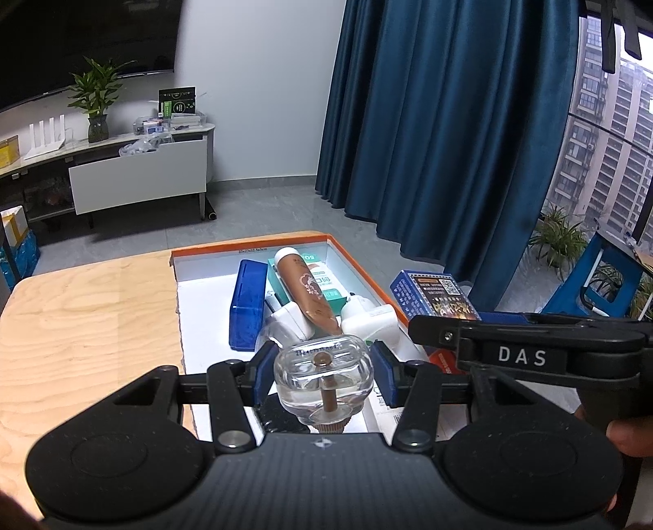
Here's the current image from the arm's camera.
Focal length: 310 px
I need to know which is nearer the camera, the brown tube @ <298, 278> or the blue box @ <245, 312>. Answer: blue box
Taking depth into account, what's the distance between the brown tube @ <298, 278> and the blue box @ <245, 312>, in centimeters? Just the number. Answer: 7.1
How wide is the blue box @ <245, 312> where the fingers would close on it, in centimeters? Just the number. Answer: 3.1
